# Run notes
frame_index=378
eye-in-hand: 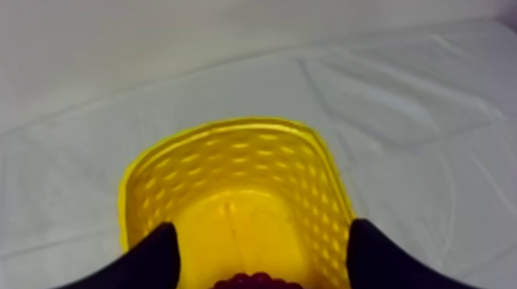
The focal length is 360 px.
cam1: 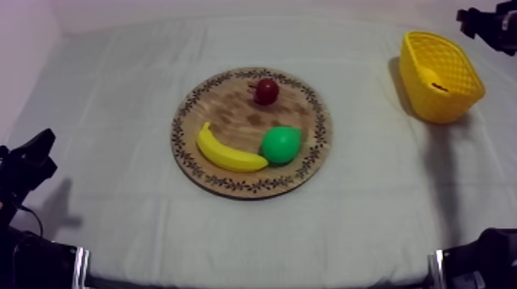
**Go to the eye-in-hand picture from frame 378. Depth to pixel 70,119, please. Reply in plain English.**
Pixel 70,119 appears at a camera distance of 0.451 m.

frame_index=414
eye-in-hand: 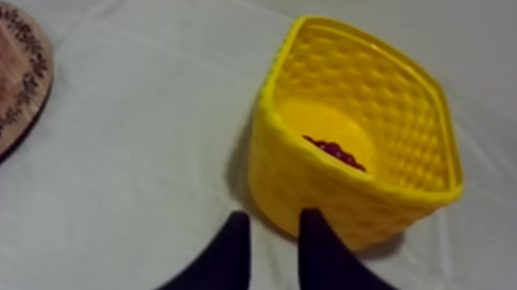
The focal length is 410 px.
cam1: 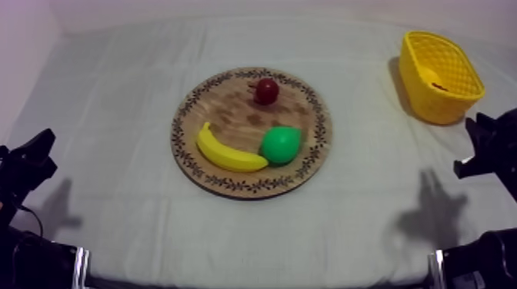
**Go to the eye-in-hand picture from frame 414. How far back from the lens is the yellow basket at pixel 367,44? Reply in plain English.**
The yellow basket at pixel 367,44 appears at a camera distance of 0.425 m.

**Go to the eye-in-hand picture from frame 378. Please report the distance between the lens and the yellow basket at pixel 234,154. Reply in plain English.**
The estimated depth of the yellow basket at pixel 234,154 from the camera is 0.349 m.

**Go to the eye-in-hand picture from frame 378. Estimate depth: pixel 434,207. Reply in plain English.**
Pixel 434,207 is at a depth of 0.372 m.

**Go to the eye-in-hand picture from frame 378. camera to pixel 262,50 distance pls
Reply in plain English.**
The depth of pixel 262,50 is 0.500 m.

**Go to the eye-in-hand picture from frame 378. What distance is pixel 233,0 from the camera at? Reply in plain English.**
Relative to the camera, pixel 233,0 sits at a depth of 0.434 m.

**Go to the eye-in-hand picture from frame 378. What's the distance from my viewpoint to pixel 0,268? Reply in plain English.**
The camera is separated from pixel 0,268 by 0.334 m.

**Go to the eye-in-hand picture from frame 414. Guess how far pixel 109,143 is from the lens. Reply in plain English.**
From where the picture was taken, pixel 109,143 is about 0.348 m away.

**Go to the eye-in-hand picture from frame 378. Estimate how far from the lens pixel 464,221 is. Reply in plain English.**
From the lens, pixel 464,221 is about 0.360 m away.

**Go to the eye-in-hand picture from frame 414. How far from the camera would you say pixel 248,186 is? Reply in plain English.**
Relative to the camera, pixel 248,186 sits at a depth of 0.355 m.

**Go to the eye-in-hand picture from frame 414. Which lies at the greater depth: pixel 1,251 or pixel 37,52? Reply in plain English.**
Of pixel 1,251 and pixel 37,52, the one sitting further away is pixel 37,52.

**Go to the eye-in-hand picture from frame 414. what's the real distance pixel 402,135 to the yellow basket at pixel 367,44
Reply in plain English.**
The real-world distance between pixel 402,135 and the yellow basket at pixel 367,44 is approximately 0.108 m.

